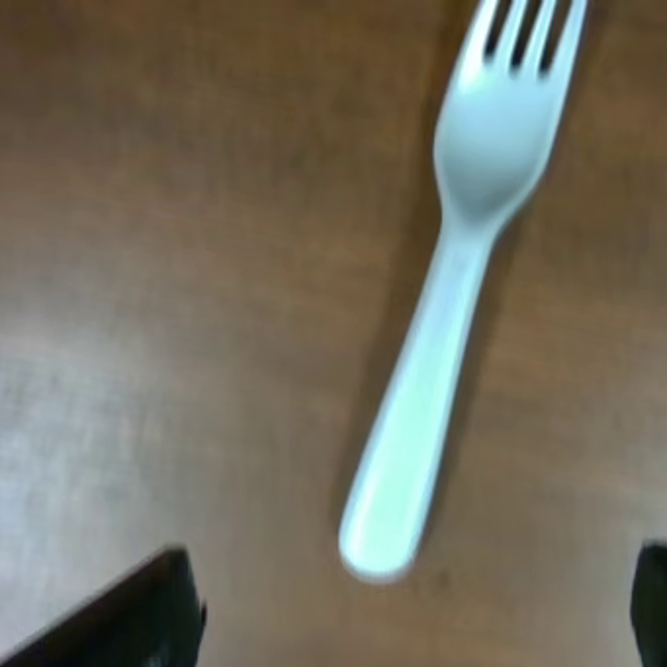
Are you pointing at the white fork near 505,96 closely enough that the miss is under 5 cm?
nope
